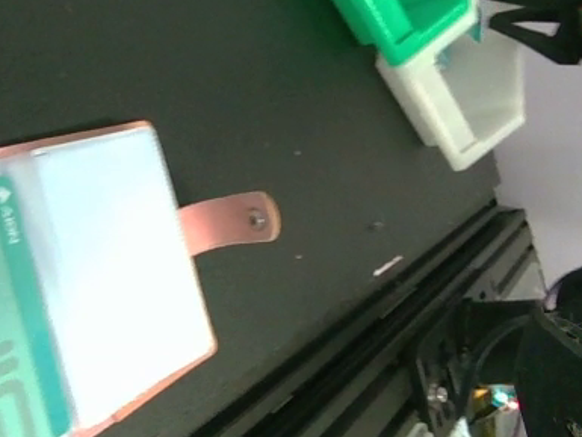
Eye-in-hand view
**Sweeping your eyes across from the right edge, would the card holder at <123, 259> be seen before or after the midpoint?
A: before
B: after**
B

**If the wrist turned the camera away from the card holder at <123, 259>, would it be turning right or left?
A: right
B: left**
A

